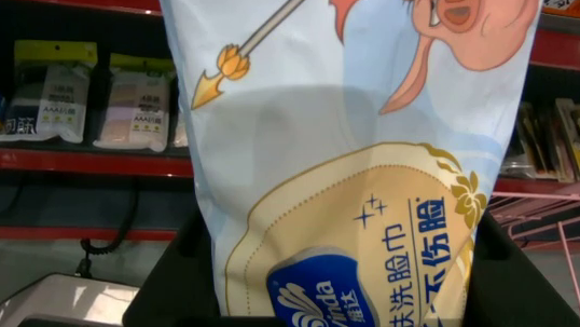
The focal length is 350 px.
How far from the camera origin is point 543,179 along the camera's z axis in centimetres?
79.7

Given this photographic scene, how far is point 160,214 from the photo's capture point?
1.044 metres

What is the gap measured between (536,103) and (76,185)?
132.2 cm

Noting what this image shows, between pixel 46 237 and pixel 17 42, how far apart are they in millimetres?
542

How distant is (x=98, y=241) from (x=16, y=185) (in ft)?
0.889

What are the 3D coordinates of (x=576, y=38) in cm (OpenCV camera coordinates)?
(34.4, -15.1, 40.6)

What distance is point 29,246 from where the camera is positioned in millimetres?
1017

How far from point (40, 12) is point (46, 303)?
0.646m

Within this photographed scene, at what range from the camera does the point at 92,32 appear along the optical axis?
737 mm

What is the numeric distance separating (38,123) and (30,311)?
1.544 feet

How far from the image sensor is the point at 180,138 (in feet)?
2.270

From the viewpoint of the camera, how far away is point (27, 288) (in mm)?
847

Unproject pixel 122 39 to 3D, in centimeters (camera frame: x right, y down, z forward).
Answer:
(-35.6, -26.4, 75.3)

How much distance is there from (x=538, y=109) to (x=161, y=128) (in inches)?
37.83

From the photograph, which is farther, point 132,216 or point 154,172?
point 132,216

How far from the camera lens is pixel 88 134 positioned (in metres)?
0.686

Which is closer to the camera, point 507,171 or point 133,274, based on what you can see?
point 507,171

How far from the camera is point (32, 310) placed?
2.704 ft

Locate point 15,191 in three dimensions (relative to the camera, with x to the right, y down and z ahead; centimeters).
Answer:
(-77.1, 7.9, 99.9)

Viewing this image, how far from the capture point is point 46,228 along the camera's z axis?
38.53 inches
